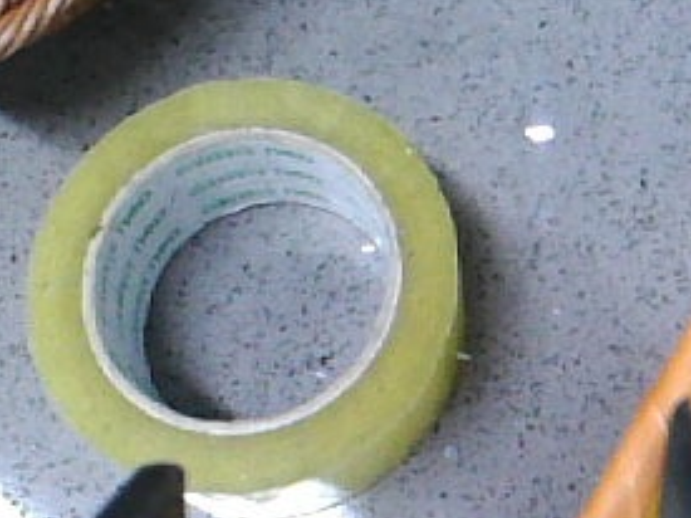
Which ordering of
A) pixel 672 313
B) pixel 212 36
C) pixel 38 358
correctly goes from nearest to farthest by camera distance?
pixel 38 358, pixel 672 313, pixel 212 36

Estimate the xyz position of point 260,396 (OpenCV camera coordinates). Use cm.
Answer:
(-2.4, 3.9, 35.6)

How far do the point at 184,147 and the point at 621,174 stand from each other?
129mm

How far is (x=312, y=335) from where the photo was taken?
360 mm

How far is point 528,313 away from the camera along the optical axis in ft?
1.16

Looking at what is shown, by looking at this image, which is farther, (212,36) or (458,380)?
(212,36)

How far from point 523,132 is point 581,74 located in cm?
2.6

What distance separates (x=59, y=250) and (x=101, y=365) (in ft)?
0.11

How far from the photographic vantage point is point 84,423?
12.17 inches

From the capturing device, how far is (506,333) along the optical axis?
352 millimetres

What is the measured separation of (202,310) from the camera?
36.6cm

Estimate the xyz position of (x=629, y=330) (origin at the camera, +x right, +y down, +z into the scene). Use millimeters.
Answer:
(80, 20, 347)

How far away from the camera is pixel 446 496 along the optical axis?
0.34m

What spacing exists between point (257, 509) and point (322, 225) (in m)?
0.09

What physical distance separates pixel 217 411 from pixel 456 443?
6.8 centimetres

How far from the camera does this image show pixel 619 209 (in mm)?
359

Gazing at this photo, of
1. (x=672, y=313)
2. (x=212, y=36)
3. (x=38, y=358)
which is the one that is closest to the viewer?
(x=38, y=358)

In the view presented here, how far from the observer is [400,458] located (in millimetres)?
337

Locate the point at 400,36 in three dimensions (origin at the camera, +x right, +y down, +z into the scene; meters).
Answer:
(0.017, -0.070, 0.386)

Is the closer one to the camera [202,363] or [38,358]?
[38,358]

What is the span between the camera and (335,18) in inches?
15.36

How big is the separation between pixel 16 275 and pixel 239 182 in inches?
2.96
